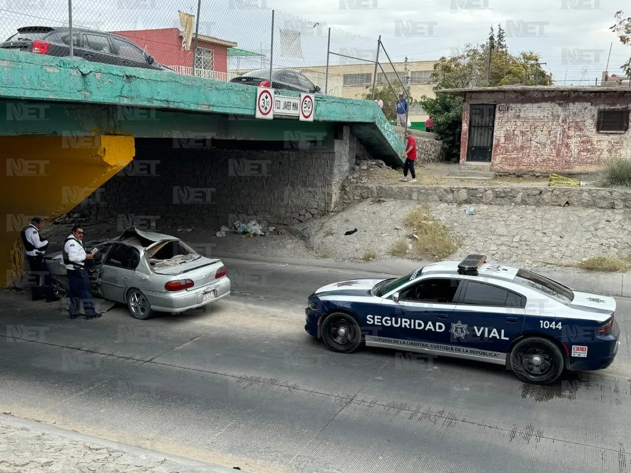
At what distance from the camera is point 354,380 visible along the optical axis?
734 cm

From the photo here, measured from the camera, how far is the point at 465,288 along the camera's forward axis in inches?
295

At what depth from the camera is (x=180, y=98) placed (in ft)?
33.7

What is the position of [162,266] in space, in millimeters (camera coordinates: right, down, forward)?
(-2750, 548, 9915)

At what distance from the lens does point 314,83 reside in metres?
15.7

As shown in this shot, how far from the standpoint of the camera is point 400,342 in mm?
7828

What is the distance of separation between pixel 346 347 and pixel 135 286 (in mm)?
4176

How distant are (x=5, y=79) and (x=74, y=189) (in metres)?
3.91

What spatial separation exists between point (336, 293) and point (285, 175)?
11017 mm

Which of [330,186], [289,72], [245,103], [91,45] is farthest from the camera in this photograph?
[330,186]

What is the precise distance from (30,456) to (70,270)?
545 cm

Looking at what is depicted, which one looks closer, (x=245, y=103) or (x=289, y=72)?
(x=245, y=103)

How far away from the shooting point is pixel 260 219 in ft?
62.6

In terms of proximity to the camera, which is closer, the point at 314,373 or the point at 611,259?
the point at 314,373

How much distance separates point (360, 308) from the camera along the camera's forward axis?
796cm

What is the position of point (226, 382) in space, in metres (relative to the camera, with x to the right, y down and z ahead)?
(-1.17, 1.93, 7.27)

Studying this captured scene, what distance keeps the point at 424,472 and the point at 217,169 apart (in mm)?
15776

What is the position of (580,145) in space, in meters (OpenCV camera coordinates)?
(9.66, -3.34, 20.15)

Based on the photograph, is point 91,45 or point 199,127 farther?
point 199,127

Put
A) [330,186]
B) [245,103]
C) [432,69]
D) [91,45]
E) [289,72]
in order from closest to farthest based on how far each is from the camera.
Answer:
[91,45] < [245,103] < [289,72] < [330,186] < [432,69]

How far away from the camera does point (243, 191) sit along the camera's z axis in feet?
63.4

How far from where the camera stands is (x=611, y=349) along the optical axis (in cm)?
684

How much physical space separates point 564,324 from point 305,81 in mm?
10512
